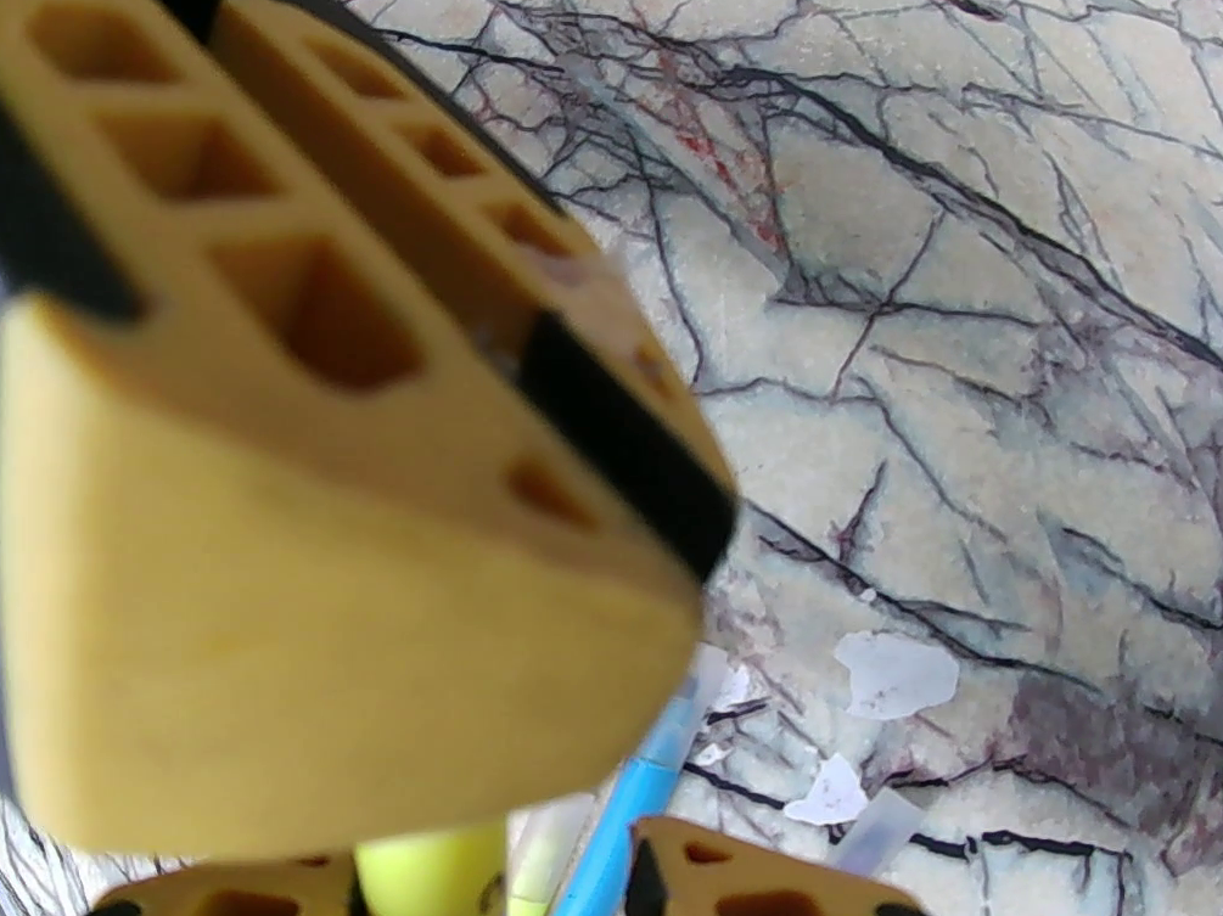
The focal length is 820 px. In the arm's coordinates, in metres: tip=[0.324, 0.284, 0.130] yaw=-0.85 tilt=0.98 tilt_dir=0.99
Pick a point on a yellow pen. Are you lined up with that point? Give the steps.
Yellow pen: pixel (432, 899)
Spot straight below the gripper: (530, 791)
Error right in the image ~ 0.001 m
Error up in the image ~ -0.010 m
Image right, in the arm's axes = (cos(yaw), sin(yaw)) = (cos(-0.85), sin(-0.85)) = (0.660, -0.751)
Image up, in the arm's axes = (-sin(yaw), cos(yaw)) = (0.751, 0.660)
Move = error right * image right + error up * image up = 0.001 * (0.660, -0.751) + (-0.010) * (0.751, 0.660) = (-0.007, -0.007) m
New position = tip + move = (0.324, 0.284) + (-0.007, -0.007) = (0.317, 0.277) m
Length of the move = sqrt((-0.007)**2 + (-0.007)**2) = 0.010 m
Lined up (within 0.02 m)? 0.010 < 0.02, so yes
